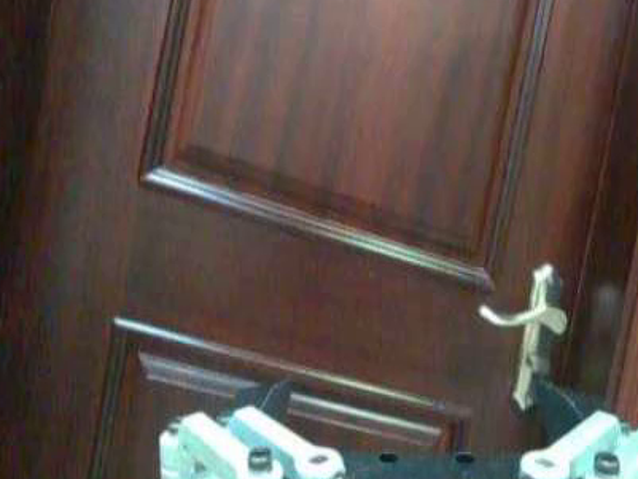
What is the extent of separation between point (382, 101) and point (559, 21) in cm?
26.1

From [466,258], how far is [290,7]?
34.0 centimetres

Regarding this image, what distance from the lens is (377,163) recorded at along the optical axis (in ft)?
2.220

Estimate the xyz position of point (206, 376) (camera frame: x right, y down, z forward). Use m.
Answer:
(-0.139, 0.129, 0.686)

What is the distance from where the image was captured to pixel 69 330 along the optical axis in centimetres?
67.1

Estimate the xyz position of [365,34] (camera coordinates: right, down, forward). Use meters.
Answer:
(0.062, -0.200, 0.663)

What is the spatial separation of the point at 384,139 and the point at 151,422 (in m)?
0.399

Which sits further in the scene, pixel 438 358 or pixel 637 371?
pixel 438 358

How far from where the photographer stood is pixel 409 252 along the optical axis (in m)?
0.687

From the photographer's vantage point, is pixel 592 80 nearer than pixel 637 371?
No

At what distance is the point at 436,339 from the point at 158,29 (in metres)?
0.462

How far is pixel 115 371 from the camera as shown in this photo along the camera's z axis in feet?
2.229

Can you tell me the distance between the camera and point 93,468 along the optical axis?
690 mm

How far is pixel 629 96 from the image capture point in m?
0.647

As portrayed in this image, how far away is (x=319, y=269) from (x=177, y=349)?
0.191 meters

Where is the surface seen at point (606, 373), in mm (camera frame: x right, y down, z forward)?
(368, 128, 620)

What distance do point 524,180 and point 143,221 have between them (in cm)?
49.7

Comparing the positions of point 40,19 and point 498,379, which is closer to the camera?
point 40,19

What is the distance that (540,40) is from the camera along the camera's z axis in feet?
2.196

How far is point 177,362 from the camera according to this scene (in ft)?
2.240

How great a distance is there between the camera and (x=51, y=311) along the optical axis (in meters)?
0.667
